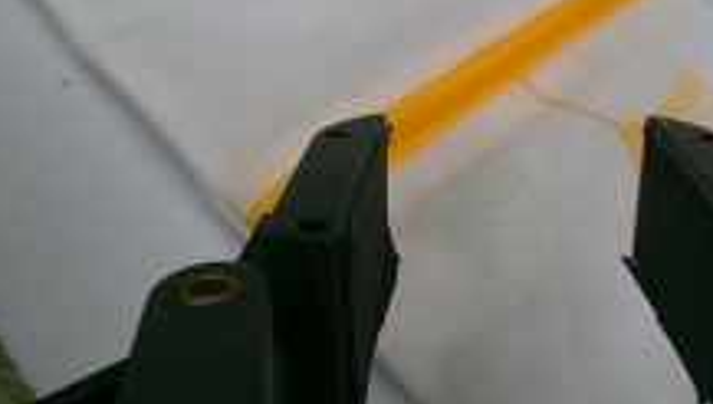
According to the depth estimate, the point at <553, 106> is 16.6 cm from the camera.
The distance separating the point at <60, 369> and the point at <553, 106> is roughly 11.7 cm.
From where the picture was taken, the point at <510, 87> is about 17.0 cm away.
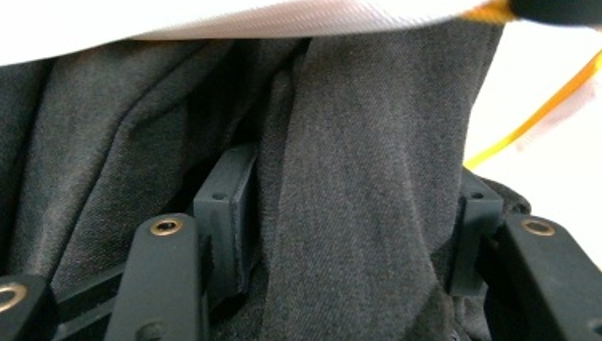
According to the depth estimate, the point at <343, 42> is 8.6 cm from the camera.
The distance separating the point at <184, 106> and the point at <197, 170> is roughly 1.9 cm.
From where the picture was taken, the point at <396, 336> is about 6.5 cm away.
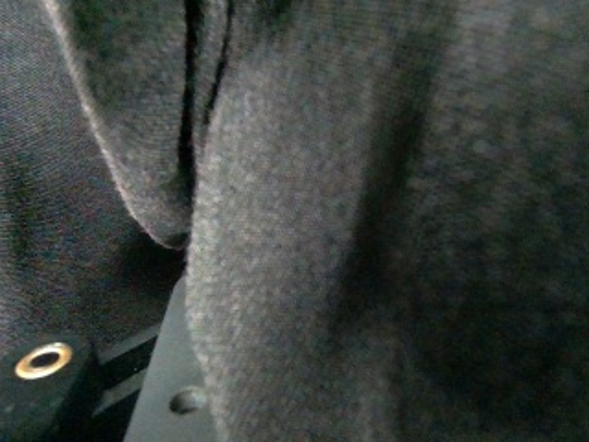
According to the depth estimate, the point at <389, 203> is 4.6 cm from the camera.
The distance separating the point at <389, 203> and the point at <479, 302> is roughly 1.5 cm.
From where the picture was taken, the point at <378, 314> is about 4.9 cm away.
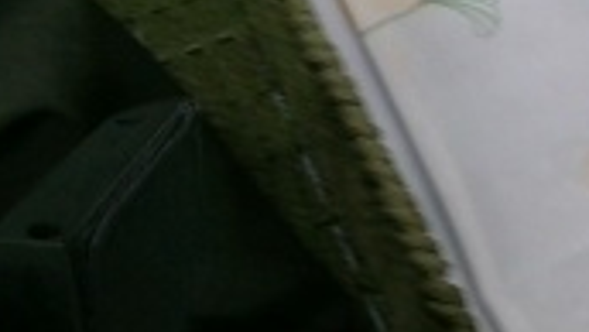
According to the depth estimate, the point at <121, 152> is 9.1 cm from the camera.
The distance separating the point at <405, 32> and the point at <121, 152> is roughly 20.5 cm.
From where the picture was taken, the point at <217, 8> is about 29.4 cm away.
